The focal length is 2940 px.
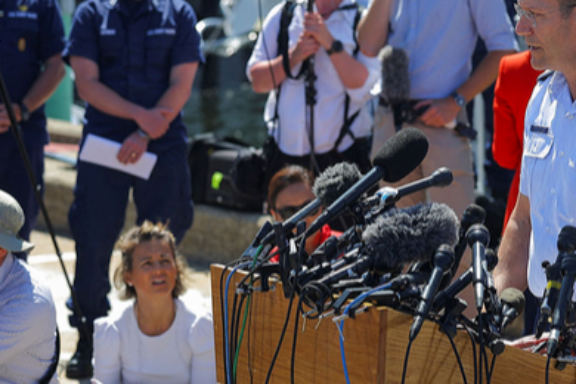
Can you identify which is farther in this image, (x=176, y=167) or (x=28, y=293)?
(x=176, y=167)

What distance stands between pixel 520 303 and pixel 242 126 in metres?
35.4

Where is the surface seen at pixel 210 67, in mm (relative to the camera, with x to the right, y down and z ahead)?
(-1204, -1941, 45812)

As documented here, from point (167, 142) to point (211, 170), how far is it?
162 inches

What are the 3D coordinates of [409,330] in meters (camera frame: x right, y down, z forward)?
(0.25, 0.29, 6.08)

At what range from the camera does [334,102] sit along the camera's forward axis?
566 inches

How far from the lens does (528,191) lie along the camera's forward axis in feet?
24.5

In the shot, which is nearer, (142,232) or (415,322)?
(415,322)

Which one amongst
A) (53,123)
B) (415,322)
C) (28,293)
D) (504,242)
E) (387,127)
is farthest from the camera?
(53,123)

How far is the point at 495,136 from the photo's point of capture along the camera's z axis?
37.2 feet

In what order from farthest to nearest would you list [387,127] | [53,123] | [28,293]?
[53,123]
[387,127]
[28,293]

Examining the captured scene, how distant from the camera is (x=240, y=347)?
22.8 ft

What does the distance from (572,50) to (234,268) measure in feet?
3.10

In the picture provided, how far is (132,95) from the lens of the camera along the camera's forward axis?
47.2 ft

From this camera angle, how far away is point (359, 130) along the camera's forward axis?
1455cm

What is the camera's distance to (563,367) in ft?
19.8

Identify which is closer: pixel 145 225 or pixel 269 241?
pixel 269 241

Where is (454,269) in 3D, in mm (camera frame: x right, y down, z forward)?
(366, 171, 6469)

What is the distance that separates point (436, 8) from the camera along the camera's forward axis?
13093mm

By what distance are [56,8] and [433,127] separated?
8.99ft

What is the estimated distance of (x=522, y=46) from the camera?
14.7 meters

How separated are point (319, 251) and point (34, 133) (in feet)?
27.6

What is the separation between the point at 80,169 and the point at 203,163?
4.23 metres
